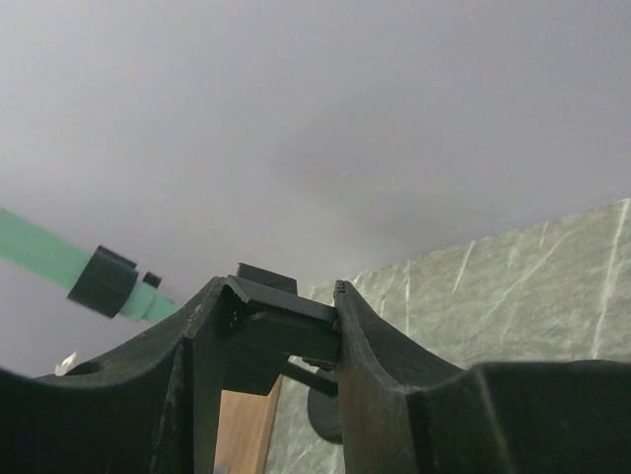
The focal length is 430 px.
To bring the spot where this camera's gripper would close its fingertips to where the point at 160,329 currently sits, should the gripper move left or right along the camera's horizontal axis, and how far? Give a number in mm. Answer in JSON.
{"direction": "left", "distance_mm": 25}

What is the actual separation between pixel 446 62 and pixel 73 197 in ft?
2.017

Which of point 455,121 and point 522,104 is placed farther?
point 455,121

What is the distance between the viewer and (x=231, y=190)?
0.544 metres

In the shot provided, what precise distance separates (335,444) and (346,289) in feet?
1.381

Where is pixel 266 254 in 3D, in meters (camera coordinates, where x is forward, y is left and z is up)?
(0.664, 0.077, -0.027)

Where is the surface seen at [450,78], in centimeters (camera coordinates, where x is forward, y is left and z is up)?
(33.4, -10.4, 12.3)

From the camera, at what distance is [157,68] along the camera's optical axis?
404 mm

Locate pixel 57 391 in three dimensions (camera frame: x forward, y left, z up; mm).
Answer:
(41, 26, -15)

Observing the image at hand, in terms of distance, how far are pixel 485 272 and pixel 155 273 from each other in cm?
65.6

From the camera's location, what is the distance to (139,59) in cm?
40.1

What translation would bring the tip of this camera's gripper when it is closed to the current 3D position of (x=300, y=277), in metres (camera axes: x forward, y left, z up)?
(0.547, 0.015, -0.048)

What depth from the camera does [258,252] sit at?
66.7 centimetres

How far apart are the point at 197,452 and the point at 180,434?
0.051 ft

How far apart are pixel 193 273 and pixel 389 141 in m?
0.530

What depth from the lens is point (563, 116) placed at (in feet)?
1.097

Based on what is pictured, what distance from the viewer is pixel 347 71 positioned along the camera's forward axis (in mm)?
353

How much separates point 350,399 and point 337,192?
409 mm

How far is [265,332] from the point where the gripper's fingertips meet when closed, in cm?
2.7

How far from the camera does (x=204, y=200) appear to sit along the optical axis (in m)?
0.583

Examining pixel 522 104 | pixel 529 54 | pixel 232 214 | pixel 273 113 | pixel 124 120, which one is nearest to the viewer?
pixel 529 54

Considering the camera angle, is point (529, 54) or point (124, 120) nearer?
point (529, 54)

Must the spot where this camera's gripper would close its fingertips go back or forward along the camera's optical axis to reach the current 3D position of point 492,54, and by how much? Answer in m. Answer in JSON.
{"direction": "forward", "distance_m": 0.160}

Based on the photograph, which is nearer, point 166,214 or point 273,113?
point 273,113

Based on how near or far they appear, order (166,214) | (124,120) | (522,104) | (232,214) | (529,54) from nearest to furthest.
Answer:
(529,54), (522,104), (124,120), (232,214), (166,214)

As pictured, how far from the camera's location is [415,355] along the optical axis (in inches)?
3.24

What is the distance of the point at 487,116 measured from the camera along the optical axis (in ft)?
1.160
